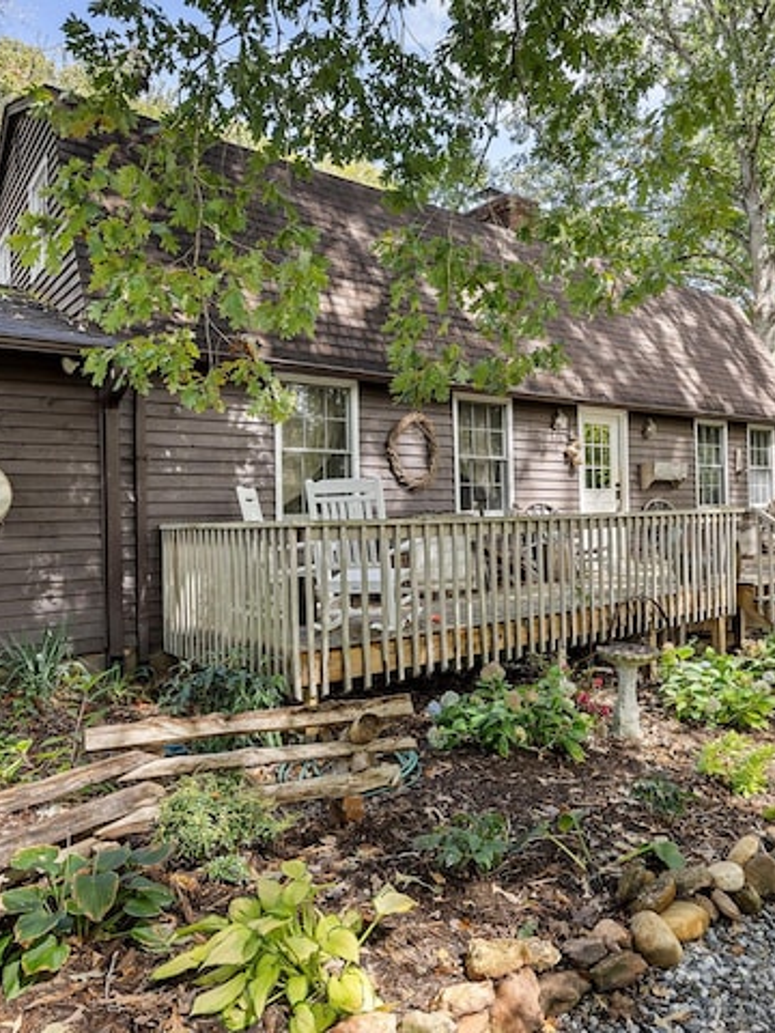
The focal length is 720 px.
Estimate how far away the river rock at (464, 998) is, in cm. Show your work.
Edges: (434, 1006), (494, 992)
Real span ≈ 18.8 cm
Span in pixels = sqrt((494 - 434)^2 + (1006 - 992)^2) = 62 px
Distance from the camera = focal length * real span / span in pixels = 720 * 18.8 / 62 = 218.3 cm
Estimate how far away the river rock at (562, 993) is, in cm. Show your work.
Edges: (540, 989), (590, 989)
Real span ≈ 16.2 cm
Span in pixels = 590 - 540 = 50 px
Distance from the camera = focal length * real span / span in pixels = 720 * 16.2 / 50 = 233.3 cm
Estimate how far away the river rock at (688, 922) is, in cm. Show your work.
Edges: (674, 901), (701, 937)
Real span ≈ 17.3 cm
Span in pixels = sqrt((701 - 674)^2 + (937 - 901)^2) = 45 px
Distance from the camera = focal length * real span / span in pixels = 720 * 17.3 / 45 = 276.8 cm
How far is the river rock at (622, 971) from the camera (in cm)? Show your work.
Edges: (590, 982), (647, 963)
Real span ≈ 20.3 cm
Span in pixels = sqrt((647 - 590)^2 + (982 - 963)^2) = 60 px
Distance from the camera = focal length * real span / span in pixels = 720 * 20.3 / 60 = 243.6 cm
